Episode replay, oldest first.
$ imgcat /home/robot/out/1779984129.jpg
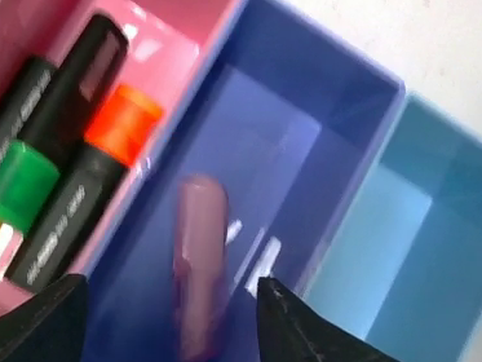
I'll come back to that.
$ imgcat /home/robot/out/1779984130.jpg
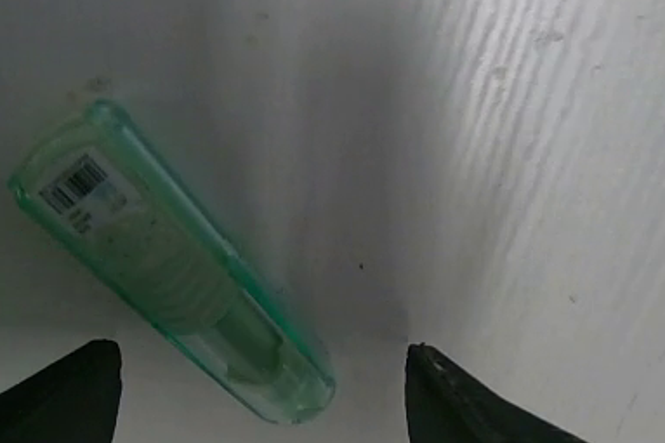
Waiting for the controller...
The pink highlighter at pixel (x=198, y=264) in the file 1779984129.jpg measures 2.4 centimetres across.
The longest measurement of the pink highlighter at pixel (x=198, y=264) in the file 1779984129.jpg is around 8.6 centimetres.
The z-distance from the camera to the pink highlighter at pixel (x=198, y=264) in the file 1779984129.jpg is 23.0 centimetres.
